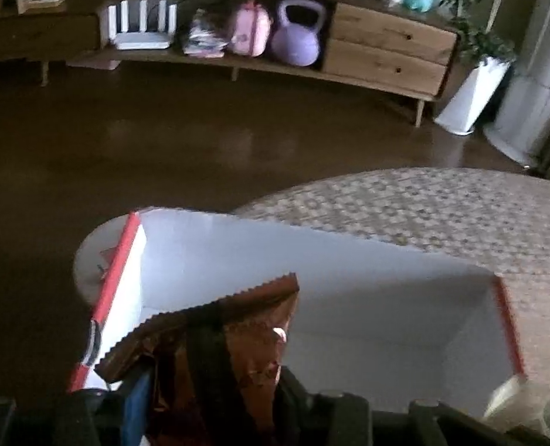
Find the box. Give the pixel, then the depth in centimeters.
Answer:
(362, 303), 32.8 centimeters

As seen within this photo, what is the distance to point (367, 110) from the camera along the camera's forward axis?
1.755 metres

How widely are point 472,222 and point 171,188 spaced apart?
88.3cm

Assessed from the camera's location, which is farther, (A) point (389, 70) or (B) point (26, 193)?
(A) point (389, 70)

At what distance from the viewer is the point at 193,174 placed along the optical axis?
4.185 ft

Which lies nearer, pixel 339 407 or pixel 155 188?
pixel 339 407

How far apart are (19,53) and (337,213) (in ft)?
5.088

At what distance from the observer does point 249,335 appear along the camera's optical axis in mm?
139

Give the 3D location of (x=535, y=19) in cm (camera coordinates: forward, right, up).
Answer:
(148.0, 113.5, 89.4)

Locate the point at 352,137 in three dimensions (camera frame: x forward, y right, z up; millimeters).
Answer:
(1583, 290, 318)

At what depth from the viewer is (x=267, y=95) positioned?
5.523 ft

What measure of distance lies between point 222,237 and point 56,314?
2.396 feet

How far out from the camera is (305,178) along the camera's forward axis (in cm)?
135.4

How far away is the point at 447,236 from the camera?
496 mm

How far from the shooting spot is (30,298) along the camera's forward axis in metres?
0.867

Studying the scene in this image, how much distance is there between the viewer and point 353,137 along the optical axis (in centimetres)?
158.4

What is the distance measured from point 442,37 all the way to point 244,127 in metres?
0.841

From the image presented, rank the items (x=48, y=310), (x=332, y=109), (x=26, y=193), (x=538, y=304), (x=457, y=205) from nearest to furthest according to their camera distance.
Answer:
(x=538, y=304)
(x=457, y=205)
(x=48, y=310)
(x=26, y=193)
(x=332, y=109)

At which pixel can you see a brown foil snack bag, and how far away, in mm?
(219, 377), 123 mm
